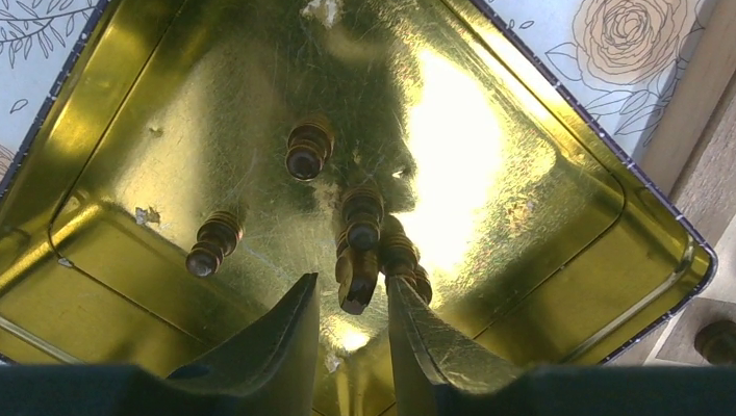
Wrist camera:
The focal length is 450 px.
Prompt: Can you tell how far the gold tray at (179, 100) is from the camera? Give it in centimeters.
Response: approx. 15.5 cm

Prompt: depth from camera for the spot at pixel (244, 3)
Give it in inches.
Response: approx. 5.6 in

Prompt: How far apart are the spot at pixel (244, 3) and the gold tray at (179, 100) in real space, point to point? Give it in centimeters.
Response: approx. 4.0 cm

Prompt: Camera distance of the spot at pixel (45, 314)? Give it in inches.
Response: approx. 6.2 in

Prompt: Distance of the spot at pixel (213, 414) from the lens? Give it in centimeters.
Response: approx. 4.5 cm

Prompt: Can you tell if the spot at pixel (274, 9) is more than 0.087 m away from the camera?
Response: yes

